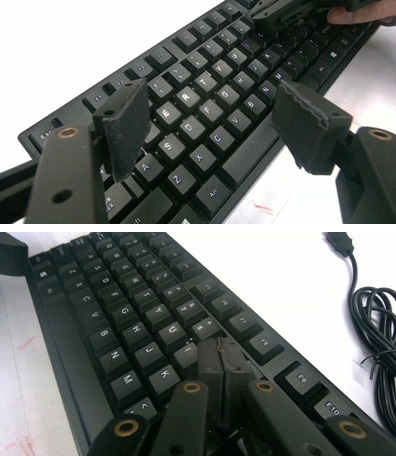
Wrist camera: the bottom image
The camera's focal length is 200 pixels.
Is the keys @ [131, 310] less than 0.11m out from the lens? No.
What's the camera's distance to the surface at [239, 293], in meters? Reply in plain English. Along the camera's viewing axis, the surface at [239, 293] is 0.171m out.
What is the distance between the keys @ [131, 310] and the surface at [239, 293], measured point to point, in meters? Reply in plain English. The estimated distance from the surface at [239, 293] to the keys @ [131, 310] is 0.089m.
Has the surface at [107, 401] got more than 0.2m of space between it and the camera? No.
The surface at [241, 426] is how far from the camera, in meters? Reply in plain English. The depth at the surface at [241, 426] is 0.079m.
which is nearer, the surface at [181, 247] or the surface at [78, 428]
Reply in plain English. Between the surface at [181, 247] and the surface at [78, 428], the one more in the foreground is the surface at [78, 428].
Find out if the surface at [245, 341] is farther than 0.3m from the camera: No.
